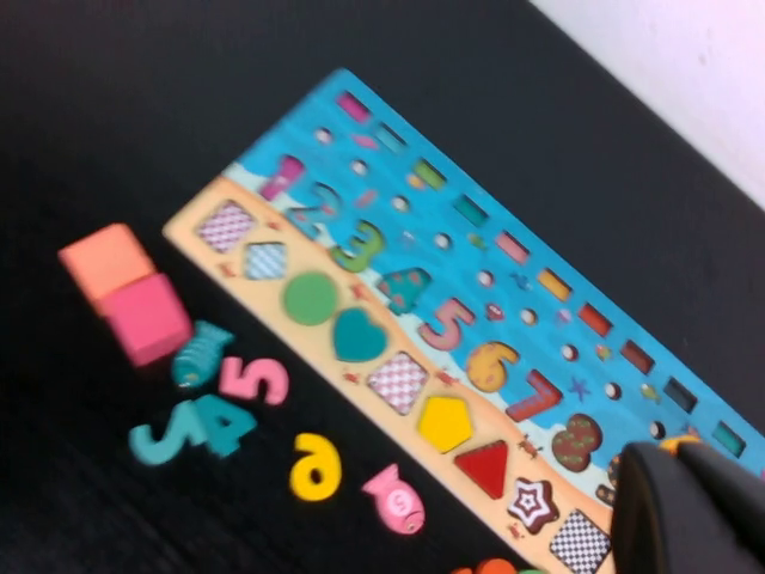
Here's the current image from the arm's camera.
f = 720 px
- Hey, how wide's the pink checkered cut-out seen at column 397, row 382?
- 3.3 cm.
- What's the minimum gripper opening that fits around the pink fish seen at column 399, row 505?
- 2.6 cm.
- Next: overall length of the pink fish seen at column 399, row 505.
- 4.1 cm.
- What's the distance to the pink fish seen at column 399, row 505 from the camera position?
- 44.5 cm.
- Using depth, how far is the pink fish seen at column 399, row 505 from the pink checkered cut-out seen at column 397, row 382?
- 7.6 cm.
